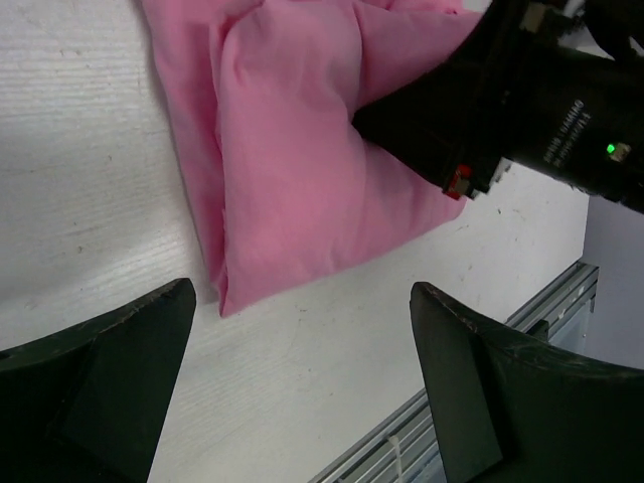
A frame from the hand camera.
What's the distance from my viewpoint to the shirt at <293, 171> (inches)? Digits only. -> 9.1
